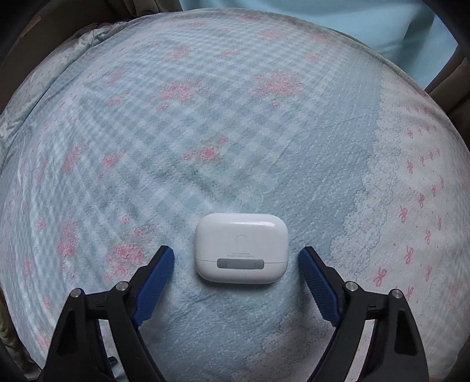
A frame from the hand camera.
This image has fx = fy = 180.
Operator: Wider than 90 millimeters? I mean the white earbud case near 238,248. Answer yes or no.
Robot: no
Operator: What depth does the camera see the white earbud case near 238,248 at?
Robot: 10.1 centimeters
